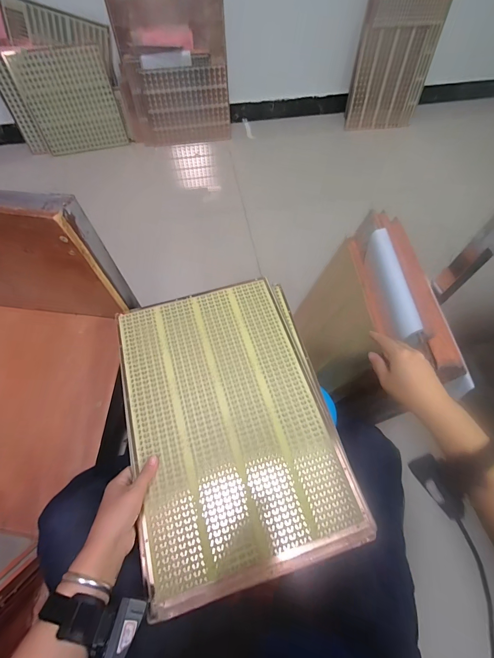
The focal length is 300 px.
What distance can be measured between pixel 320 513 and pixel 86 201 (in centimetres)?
178.3

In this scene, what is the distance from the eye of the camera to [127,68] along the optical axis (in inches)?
48.69

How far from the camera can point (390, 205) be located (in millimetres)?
1700

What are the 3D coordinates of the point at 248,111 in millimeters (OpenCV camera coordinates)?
(6, -1058, 1478)

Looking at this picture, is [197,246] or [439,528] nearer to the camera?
[439,528]

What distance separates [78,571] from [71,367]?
354mm

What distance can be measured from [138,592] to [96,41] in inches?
68.63

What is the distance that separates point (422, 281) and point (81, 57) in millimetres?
1564

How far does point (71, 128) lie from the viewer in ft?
4.478

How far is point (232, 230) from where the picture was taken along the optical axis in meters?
2.068

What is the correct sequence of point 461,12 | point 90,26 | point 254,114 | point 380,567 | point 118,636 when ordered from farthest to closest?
point 461,12, point 254,114, point 90,26, point 380,567, point 118,636

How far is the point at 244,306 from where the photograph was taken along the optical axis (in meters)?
0.569

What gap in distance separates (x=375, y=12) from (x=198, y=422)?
5.596ft

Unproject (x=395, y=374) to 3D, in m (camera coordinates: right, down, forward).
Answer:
(0.200, 0.061, 0.408)

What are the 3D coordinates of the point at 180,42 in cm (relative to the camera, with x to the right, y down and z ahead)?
(-26.7, -114.9, 121.6)

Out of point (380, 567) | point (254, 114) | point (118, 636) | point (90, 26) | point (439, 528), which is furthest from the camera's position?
point (254, 114)

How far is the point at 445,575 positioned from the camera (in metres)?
0.507

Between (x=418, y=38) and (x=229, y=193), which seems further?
(x=229, y=193)

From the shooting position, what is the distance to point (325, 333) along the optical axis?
76.0 cm

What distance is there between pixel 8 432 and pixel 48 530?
23.8 centimetres

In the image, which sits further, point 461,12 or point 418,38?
point 461,12

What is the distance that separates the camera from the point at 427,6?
1.194 meters

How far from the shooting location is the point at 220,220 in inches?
79.48
